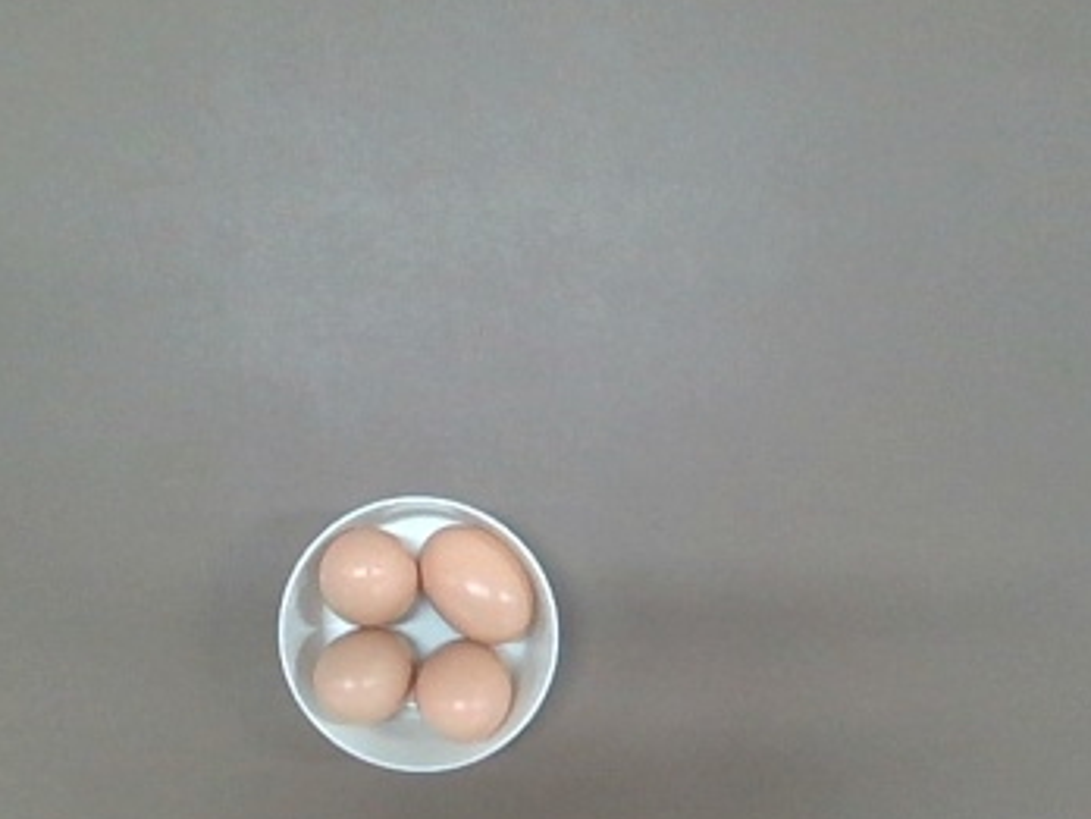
narrower than 120 mm, the egg @ (471, 575)? Reply YES or NO.
YES
Does the bowl measure wider than 66 mm across? Reply YES or NO.
YES
Any idea how far the bowl @ (402, 742) is from the egg @ (471, 575), in millimeters?
Around 80 mm
